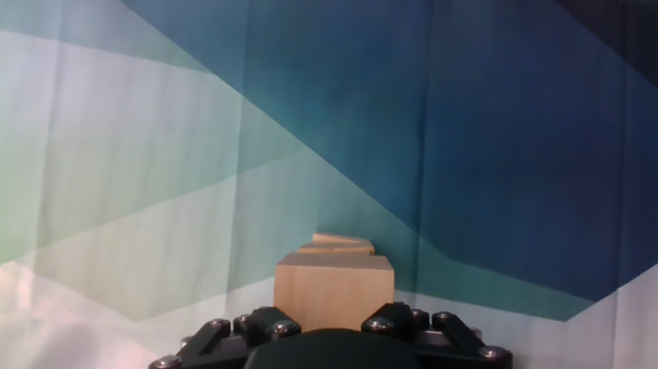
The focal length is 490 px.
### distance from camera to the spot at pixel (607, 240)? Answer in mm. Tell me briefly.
The range from the camera to the spot at pixel (607, 240) is 538 mm.

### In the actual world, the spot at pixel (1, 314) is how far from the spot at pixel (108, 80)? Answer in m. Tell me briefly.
Straight-line distance, the spot at pixel (1, 314) to the spot at pixel (108, 80): 0.285 m.

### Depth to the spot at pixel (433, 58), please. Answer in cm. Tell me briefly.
The estimated depth of the spot at pixel (433, 58) from the camera is 55.5 cm.

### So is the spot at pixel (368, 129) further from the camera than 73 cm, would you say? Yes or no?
No

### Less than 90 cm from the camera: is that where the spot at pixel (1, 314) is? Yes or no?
Yes

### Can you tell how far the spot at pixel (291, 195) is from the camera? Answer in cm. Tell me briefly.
The estimated depth of the spot at pixel (291, 195) from the camera is 55.2 cm.

